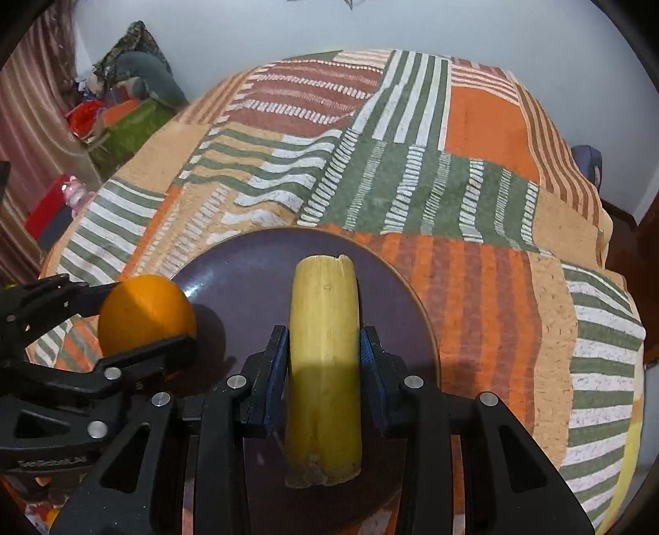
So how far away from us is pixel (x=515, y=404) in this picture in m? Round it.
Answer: 0.09
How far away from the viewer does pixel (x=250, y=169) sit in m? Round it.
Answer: 0.24
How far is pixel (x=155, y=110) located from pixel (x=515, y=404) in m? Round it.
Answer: 1.66
